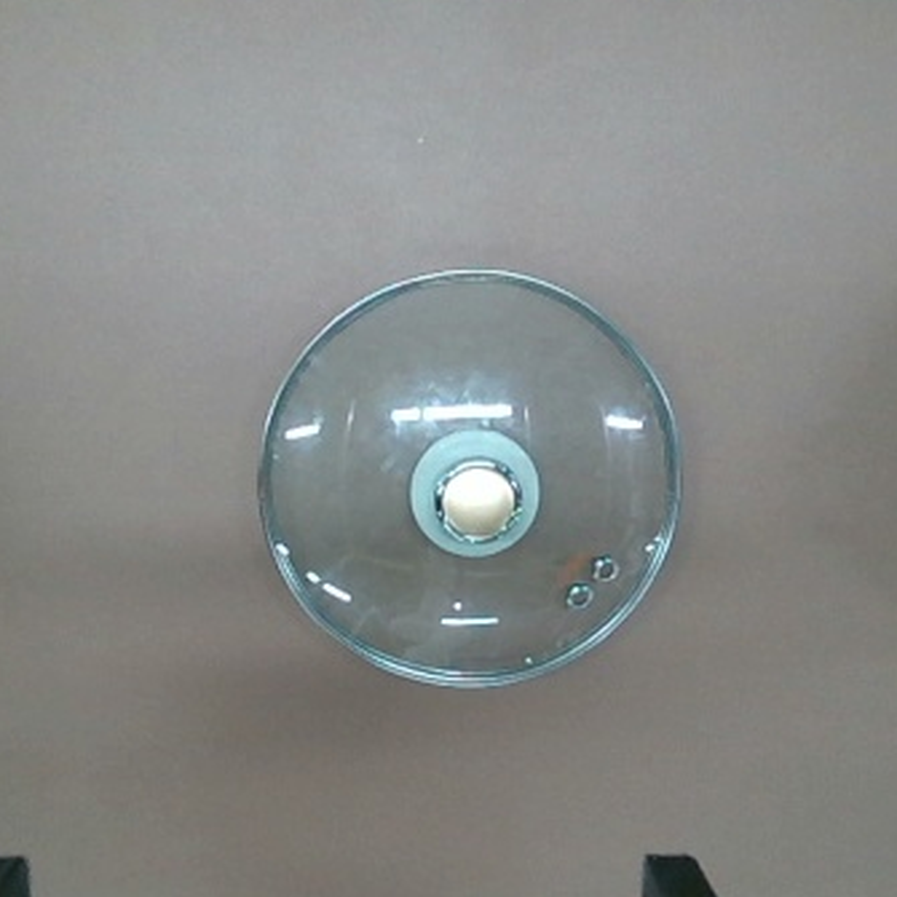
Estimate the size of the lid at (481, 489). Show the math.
Real size ≈ 23.8 cm
Edge pixels: (323, 332), (617, 625)
Size in the image = √((617 − 323)² + (625 − 332)²) = 415 px
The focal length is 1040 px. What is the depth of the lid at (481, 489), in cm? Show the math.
Distance from the camera = focal length × real size / size in the image = 1040 × 23.8 / 415 = 59.6 cm
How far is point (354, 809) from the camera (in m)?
0.622
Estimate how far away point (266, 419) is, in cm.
58.5
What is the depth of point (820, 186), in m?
0.563
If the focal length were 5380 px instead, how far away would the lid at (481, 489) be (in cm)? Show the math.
Distance from the camera = focal length × real size / size in the image = 5380 × 23.8 / 415 = 308.5 cm
